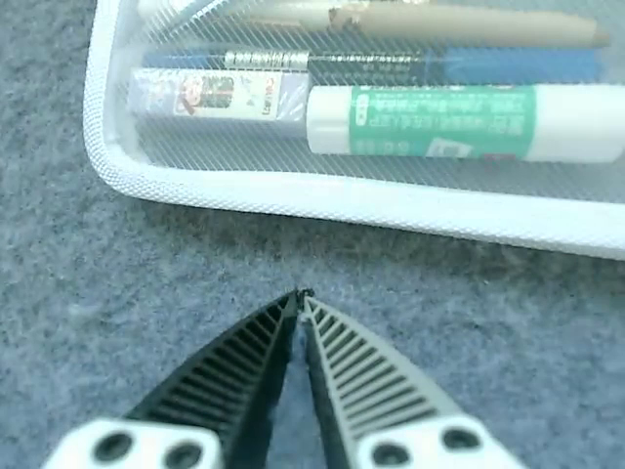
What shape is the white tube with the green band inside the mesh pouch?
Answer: It is a cylinder, like a short rounded stick.
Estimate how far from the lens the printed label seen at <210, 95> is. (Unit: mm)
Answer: Depth: 153 millimetres.
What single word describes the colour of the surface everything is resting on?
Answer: Grey
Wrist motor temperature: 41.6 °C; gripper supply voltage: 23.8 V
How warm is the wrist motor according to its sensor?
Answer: 41.6 °C
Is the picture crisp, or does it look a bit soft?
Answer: It looks a bit soft and hazy, so the small printing is hard to read.
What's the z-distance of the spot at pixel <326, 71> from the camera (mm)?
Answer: Roughly 146 millimetres from the viewpoint.
